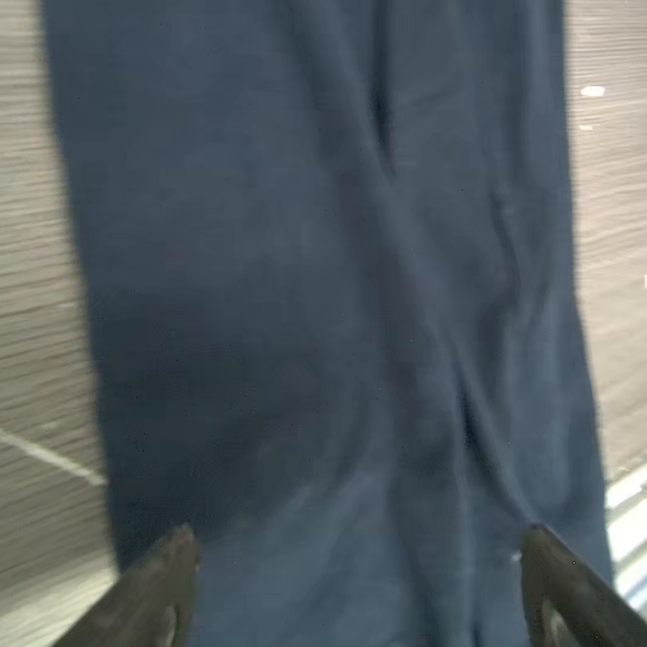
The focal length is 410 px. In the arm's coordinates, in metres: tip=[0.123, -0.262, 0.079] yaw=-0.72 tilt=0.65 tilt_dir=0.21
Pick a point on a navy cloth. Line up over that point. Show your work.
Navy cloth: pixel (313, 137)
Spot straight below the gripper: (273, 481)
Error right in the picture ~ 0.012 m
Error up in the picture ~ 0.120 m
Picture right, in the arm's axes = (cos(yaw), sin(yaw)) = (cos(-0.72), sin(-0.72)) = (0.752, -0.659)
Picture up, in the arm's axes = (-sin(yaw), cos(yaw)) = (0.659, 0.752)
Move = error right * picture right + error up * picture up = 0.012 * (0.752, -0.659) + 0.120 * (0.659, 0.752) = (0.088, 0.082) m
Goal = tip + move = (0.123, -0.262) + (0.088, 0.082) = (0.211, -0.180) m
Length of the move = sqrt(0.088**2 + 0.082**2) = 0.120 m
Lined up before moving (within 0.02 m)? 0.120 >= 0.02, so no
